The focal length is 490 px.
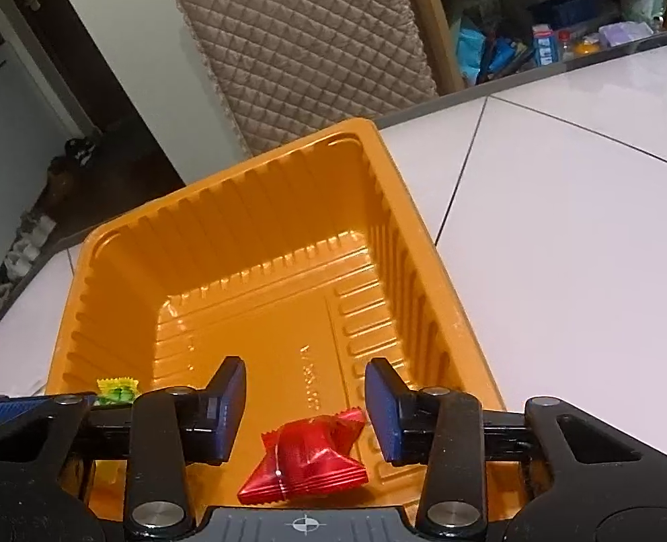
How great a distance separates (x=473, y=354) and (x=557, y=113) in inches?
10.48

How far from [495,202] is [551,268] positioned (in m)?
0.07

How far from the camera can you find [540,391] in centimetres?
22.4

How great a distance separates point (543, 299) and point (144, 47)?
1192mm

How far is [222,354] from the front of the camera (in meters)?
0.31

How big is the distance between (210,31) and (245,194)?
2.348ft

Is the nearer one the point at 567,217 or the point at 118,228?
the point at 567,217

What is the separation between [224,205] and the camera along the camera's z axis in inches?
12.84

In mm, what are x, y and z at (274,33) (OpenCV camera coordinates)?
(-110, -458, 894)

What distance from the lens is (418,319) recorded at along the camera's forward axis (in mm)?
221

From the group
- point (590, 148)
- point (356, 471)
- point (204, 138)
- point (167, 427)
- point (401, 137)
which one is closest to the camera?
point (167, 427)

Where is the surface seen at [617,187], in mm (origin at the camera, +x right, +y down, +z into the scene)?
(185, -52, 287)

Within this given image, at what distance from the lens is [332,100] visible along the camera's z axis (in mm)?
988

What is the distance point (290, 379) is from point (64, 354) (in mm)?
131

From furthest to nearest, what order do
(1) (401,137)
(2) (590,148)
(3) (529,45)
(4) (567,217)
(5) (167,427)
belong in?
1. (3) (529,45)
2. (1) (401,137)
3. (2) (590,148)
4. (4) (567,217)
5. (5) (167,427)

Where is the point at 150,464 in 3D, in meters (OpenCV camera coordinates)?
(-0.027, 0.030, 0.069)

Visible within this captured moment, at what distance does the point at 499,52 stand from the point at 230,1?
1.704 ft

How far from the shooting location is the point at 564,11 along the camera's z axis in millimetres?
911

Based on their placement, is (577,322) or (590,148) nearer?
(577,322)

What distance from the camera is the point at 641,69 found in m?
0.36

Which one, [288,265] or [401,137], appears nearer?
[288,265]

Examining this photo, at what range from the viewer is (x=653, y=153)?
0.957 ft

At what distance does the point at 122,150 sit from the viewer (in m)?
2.61
